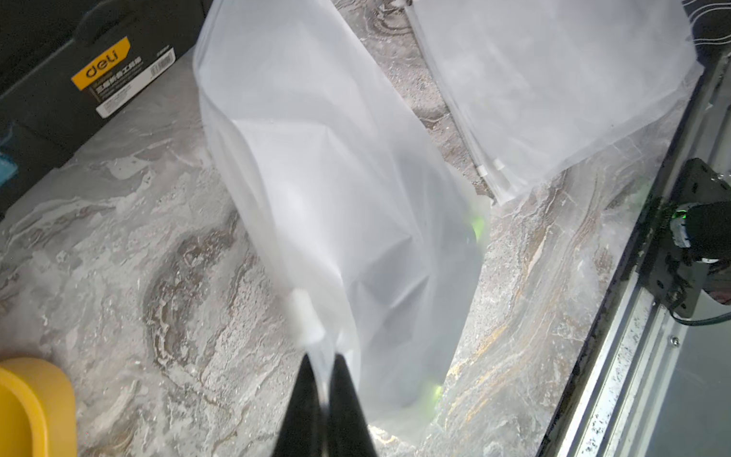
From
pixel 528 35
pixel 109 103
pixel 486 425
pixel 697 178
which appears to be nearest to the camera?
pixel 109 103

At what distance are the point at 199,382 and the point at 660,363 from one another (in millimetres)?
502

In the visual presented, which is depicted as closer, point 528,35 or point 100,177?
point 100,177

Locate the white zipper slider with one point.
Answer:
(305, 318)

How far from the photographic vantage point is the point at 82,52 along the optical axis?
0.613 feet

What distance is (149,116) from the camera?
280mm

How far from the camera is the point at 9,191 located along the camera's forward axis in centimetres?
22.1

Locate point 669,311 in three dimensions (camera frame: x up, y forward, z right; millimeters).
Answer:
(-88, 445, 356)

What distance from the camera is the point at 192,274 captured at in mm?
282

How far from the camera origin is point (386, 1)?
1.230ft

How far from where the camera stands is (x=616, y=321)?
424 millimetres

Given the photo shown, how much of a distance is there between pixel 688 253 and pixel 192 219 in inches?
22.67

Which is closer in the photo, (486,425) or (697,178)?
(486,425)

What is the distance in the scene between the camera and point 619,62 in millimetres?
469

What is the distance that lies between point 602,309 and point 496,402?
170 millimetres

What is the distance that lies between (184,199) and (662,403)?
1.824ft

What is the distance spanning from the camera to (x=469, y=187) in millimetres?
378

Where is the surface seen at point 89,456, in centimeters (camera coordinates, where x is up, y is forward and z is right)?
(-16.8, 24.9, -21.9)
